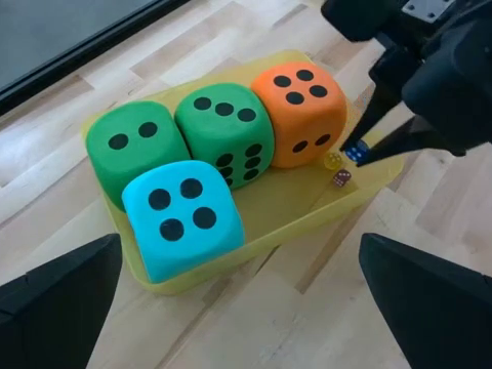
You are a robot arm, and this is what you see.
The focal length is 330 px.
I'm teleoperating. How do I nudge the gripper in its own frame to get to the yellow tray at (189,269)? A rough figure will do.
left: 0.03 m, then down: 0.08 m, then forward: 0.11 m

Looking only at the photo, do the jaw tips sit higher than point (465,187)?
no

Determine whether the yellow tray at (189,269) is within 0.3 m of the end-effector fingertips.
yes

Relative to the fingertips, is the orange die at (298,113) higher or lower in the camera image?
higher

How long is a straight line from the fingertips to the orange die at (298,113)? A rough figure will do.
0.22 m

